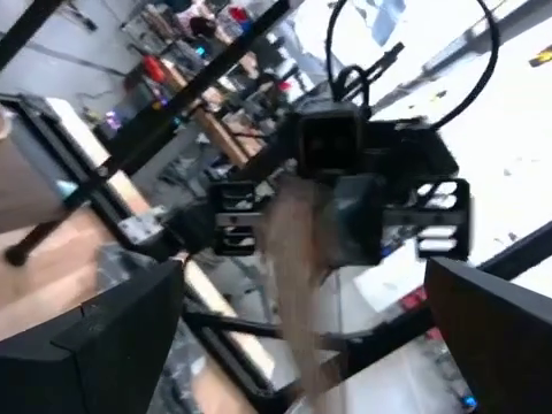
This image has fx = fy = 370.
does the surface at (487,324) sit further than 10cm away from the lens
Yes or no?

no

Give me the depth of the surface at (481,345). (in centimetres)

8.3cm

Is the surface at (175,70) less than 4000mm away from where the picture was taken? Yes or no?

yes

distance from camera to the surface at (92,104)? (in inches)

113.6in

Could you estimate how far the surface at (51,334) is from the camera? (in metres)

0.062m

